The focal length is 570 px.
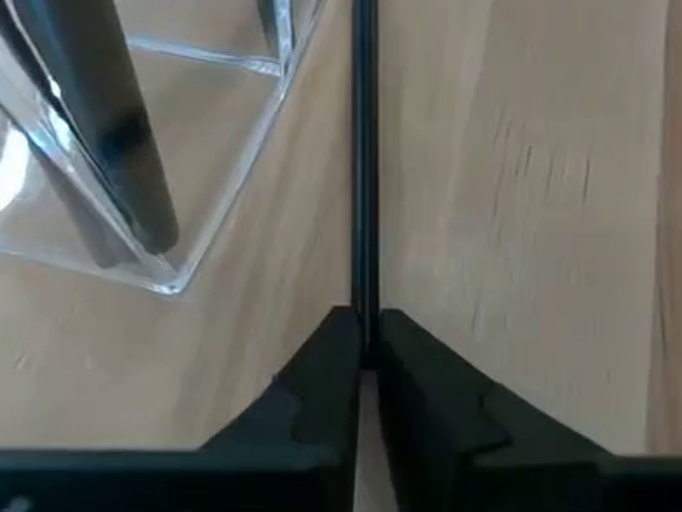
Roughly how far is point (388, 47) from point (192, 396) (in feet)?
0.271

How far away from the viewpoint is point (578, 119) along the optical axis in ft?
0.390

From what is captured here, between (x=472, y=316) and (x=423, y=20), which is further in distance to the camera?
(x=423, y=20)

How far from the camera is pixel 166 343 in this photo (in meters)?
0.099

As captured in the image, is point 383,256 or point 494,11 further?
point 494,11

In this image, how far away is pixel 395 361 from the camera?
8.6 centimetres

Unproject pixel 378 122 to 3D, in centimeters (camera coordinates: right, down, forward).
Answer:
(0.8, -2.7, 11.5)

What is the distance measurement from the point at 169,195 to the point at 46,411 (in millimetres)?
42

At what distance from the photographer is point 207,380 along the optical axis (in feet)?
0.319

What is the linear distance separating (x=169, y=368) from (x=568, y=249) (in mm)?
77

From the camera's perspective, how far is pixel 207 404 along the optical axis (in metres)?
0.096

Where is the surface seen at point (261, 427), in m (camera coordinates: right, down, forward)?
(-0.009, 0.019, 0.062)

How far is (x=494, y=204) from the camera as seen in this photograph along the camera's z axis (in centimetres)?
11.1

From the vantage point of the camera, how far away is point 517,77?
4.79 inches

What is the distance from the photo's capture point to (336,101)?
117 mm

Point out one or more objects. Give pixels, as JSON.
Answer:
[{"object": "clear holder", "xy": [140, 185]}]

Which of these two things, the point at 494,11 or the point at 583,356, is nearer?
the point at 583,356

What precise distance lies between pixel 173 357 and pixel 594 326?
7.6 cm
